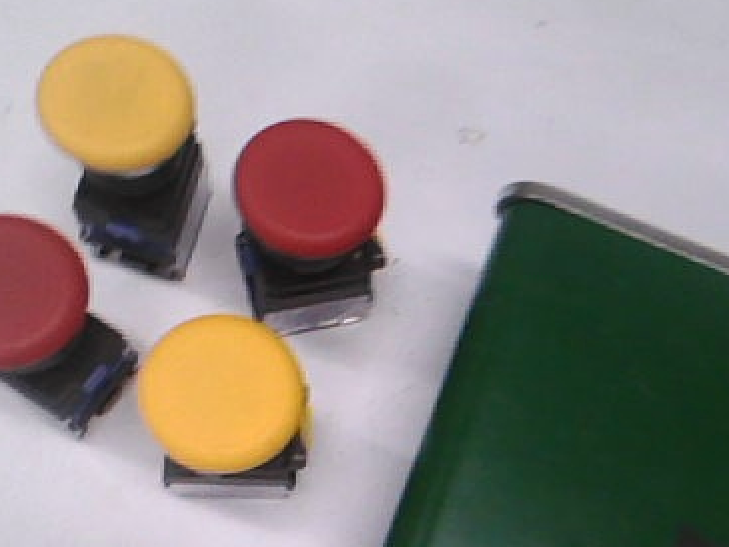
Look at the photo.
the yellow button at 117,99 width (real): 0.037 meters
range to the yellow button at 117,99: 0.246 meters
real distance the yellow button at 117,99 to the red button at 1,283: 0.055 meters
